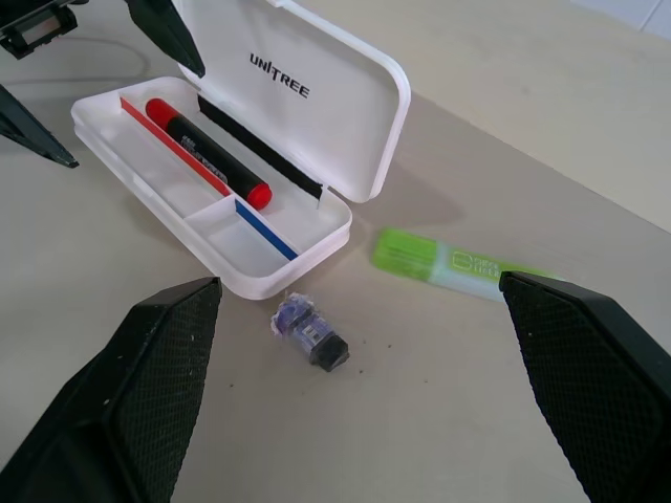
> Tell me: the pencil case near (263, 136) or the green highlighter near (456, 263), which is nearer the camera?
The green highlighter
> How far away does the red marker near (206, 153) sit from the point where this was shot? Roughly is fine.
245 millimetres
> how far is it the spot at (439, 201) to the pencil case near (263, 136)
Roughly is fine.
120 millimetres
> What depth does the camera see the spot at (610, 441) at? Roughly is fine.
64 millimetres
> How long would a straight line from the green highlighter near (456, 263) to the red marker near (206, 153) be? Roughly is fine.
157 millimetres
